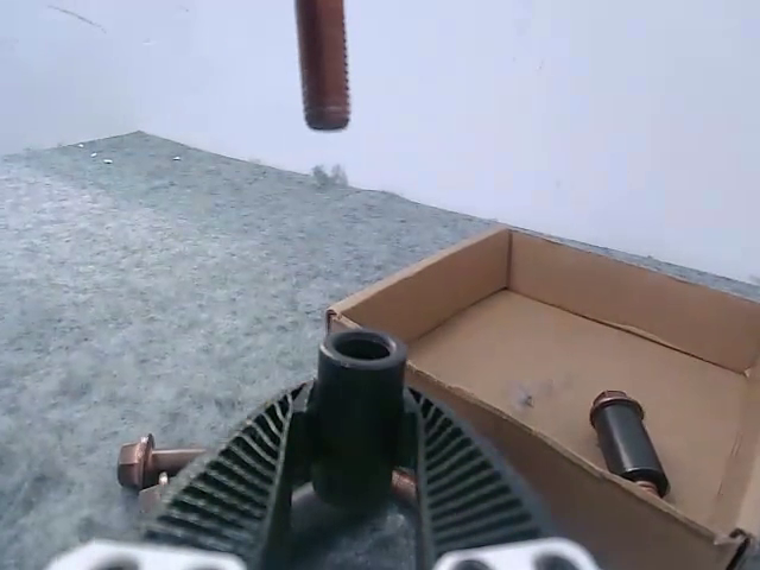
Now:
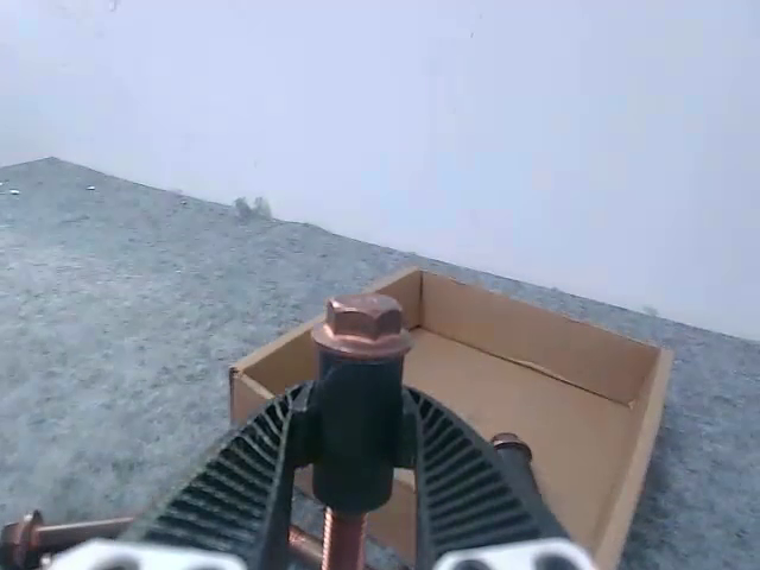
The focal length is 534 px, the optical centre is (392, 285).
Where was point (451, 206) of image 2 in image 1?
[536, 170]
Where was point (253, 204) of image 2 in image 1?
[330, 173]
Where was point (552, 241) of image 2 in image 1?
[647, 206]
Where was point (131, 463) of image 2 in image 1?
[232, 401]
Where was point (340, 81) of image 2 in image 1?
[422, 42]
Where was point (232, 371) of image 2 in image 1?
[329, 313]
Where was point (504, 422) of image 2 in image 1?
[605, 384]
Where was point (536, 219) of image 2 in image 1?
[630, 181]
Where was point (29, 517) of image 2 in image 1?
[145, 439]
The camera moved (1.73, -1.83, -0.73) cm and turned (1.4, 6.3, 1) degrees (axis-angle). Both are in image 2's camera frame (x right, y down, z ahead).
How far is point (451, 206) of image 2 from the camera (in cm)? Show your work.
In image 1: (536, 170)
Lens distortion: small
Without the rotation = (536, 170) rotated by (-1.4, -6.3, -1) degrees = (472, 184)
Shift in y = 184 - 206 = -22 px
Pixels from centre = 184 - 285 = -101 px
Depth = (focal length · move down - pixels from centre · move ahead) / shift = (534 · (-1.83) - (-101) · (-0.73)) / (-22) = (-977.22 - 73.73) / (-22) = -1050.95 / (-22) = 47.8 cm
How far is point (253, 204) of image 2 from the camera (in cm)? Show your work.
In image 1: (330, 173)
Lens distortion: small
Without the rotation = (330, 173) rotated by (-1.4, -6.3, -1) degrees = (268, 186)
Shift in y = 186 - 204 = -18 px
Pixels from centre = 186 - 285 = -99 px
Depth = (focal length · move down - pixels from centre · move ahead) / shift = (534 · (-1.83) - (-99) · (-0.73)) / (-18) = (-977.22 - 72.27) / (-18) = -1049.49 / (-18) = 58.3 cm
